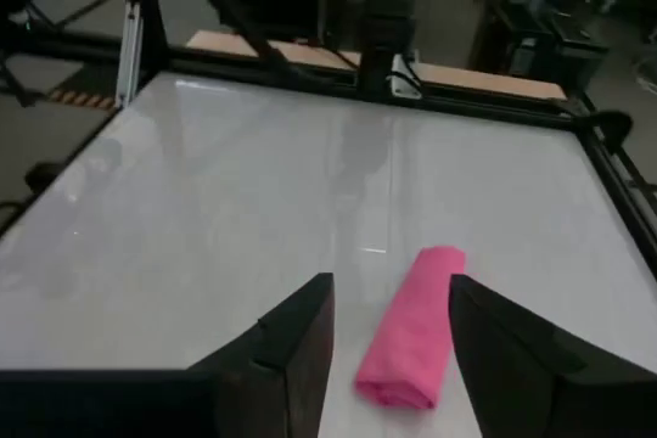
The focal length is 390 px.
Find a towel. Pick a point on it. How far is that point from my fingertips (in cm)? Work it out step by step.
Where the fingertips would meet: at (397, 286), depth ≈ 10.9 cm
Towel: at (400, 372), depth ≈ 31.1 cm
Ahead = object depth − fingertip depth = 31.1 − 10.9 = 20.2 cm
Right of the fingertips ≈ 2.3 cm
Down from the fingertips ≈ 10.3 cm
Total distance = √(ahead² + right² + down²) = √(20.2² + 2.3² + 10.3²) = 22.8 cm
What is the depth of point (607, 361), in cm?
6.2
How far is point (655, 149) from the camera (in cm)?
213.4
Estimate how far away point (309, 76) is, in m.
0.657
